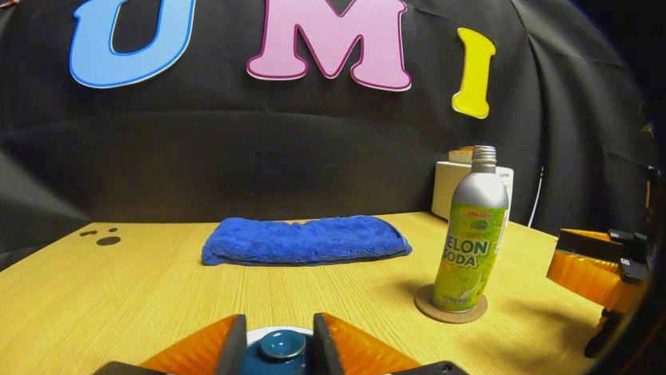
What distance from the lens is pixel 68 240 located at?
307mm

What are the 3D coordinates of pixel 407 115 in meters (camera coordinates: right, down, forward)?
(0.169, -0.178, 0.523)

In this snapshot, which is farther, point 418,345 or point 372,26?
point 372,26

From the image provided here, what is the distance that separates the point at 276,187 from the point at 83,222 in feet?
1.668

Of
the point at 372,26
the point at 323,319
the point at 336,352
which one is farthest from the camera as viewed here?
the point at 372,26

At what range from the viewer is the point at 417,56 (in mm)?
483

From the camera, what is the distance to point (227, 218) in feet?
1.634

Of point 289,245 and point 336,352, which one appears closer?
point 336,352

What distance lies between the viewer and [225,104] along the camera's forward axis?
1.364ft

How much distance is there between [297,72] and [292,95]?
53 millimetres

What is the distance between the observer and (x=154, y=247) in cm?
35.0

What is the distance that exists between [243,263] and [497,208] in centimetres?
31.1

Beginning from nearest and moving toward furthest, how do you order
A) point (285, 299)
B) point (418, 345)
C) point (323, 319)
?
point (323, 319) < point (418, 345) < point (285, 299)

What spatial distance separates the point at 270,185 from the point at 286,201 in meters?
0.051

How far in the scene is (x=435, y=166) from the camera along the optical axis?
1.953 ft

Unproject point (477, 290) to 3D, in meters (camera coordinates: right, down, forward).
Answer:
(0.149, 0.107, 0.202)

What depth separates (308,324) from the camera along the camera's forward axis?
20.2 centimetres

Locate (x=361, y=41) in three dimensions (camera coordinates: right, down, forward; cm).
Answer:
(7.6, -33.5, 44.1)

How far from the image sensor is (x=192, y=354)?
0.074 m

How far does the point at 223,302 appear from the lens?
22.4cm

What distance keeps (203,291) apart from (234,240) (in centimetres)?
11.3

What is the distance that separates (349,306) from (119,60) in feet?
2.006

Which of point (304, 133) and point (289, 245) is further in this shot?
point (304, 133)
